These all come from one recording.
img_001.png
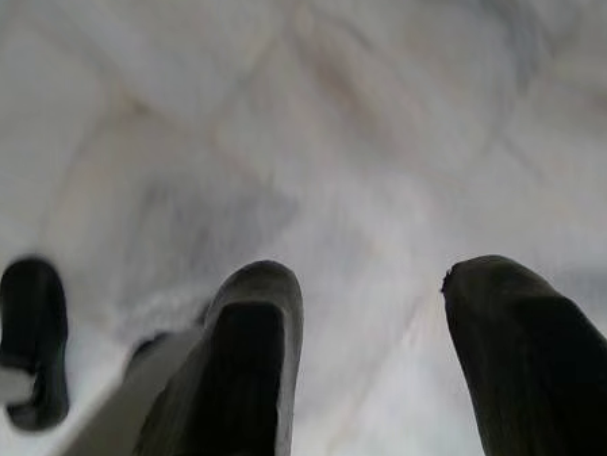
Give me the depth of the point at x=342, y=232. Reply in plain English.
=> The depth of the point at x=342, y=232 is 656 mm.
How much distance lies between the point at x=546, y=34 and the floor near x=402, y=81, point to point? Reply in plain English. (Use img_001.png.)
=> The point at x=546, y=34 and the floor near x=402, y=81 sit about 178 mm from each other.
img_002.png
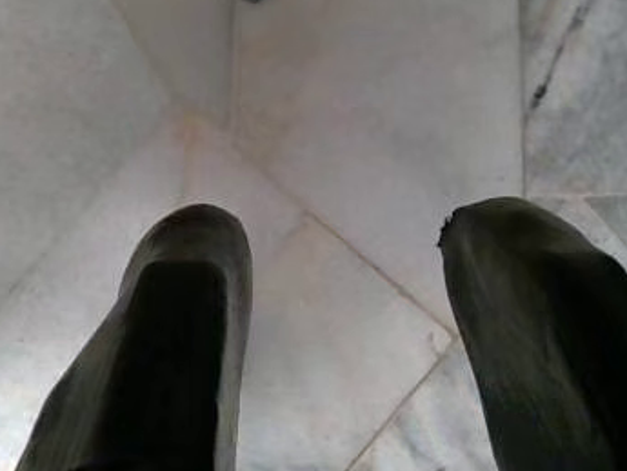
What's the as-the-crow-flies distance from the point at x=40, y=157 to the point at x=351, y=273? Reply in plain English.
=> Measured point to point, the point at x=40, y=157 and the point at x=351, y=273 are 289 mm apart.
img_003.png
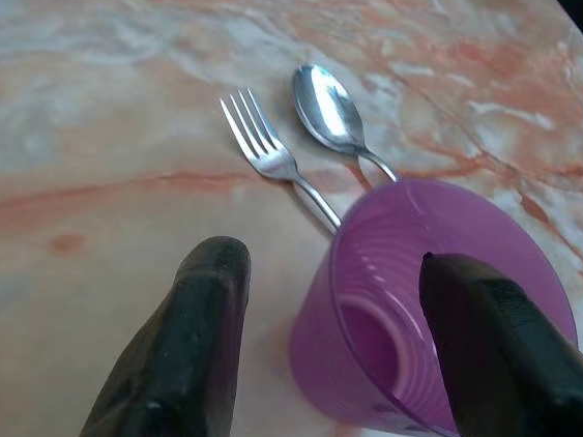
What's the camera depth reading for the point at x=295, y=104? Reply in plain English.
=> In camera coordinates, the point at x=295, y=104 has a depth of 240 mm.
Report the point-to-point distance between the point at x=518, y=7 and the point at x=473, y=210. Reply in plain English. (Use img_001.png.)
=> The Euclidean distance from the point at x=518, y=7 to the point at x=473, y=210 measures 244 mm.
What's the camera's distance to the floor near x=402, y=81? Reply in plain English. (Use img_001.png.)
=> The floor near x=402, y=81 is at a depth of 659 mm.
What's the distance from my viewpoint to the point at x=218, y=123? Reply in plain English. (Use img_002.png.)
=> The camera is separated from the point at x=218, y=123 by 627 mm.
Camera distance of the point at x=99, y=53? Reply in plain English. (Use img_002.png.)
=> From where the picture was taken, the point at x=99, y=53 is about 614 mm away.
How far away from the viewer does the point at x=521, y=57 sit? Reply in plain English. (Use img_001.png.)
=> The distance between the lens and the point at x=521, y=57 is 649 mm.
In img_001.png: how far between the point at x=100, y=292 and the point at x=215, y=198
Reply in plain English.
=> Straight-line distance, the point at x=100, y=292 to the point at x=215, y=198: 177 mm.
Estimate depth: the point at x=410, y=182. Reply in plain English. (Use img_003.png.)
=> The image puts the point at x=410, y=182 at a depth of 126 mm.
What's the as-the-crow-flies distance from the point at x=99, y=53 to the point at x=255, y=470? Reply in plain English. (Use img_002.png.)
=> As the crow flies, the point at x=99, y=53 to the point at x=255, y=470 is 386 mm.
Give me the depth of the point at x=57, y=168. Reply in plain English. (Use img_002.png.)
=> Looking through the camera, the point at x=57, y=168 is about 626 mm away.
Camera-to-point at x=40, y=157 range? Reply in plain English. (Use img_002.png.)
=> The z-distance from the camera to the point at x=40, y=157 is 623 mm.
